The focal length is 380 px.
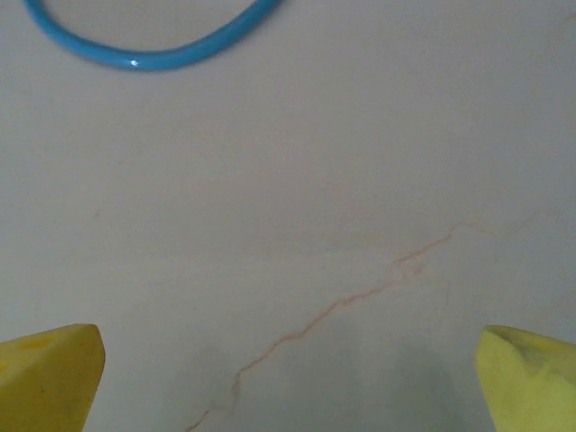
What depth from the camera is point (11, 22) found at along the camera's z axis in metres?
0.208

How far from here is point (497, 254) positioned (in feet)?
0.478

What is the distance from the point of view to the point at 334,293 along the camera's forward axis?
145 millimetres

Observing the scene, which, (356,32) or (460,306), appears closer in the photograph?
(460,306)

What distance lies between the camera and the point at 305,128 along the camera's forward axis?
6.72 inches

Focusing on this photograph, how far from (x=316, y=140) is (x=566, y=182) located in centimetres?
10.5

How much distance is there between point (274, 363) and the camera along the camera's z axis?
0.138 m

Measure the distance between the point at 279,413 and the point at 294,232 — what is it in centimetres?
6.7

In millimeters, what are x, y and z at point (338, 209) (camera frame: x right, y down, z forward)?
(21, -3, 156)

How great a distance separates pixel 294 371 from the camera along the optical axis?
0.448ft

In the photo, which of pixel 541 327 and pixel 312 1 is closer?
pixel 541 327

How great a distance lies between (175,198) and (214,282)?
4.2cm

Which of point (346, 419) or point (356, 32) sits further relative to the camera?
point (356, 32)

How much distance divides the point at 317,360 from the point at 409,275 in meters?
0.047

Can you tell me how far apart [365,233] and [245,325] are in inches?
2.33

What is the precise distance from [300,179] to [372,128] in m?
0.040

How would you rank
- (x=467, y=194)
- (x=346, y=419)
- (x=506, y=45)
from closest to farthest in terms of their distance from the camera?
(x=346, y=419) < (x=467, y=194) < (x=506, y=45)

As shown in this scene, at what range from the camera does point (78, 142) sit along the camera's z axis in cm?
17.7

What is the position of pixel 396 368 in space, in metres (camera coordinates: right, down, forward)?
(0.039, 0.054, 0.135)

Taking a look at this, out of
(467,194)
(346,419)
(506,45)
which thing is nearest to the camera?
(346,419)

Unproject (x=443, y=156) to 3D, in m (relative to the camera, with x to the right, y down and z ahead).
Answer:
(0.067, -0.026, 0.161)

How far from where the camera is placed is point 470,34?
0.182 m

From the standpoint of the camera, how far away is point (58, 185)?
0.557 ft
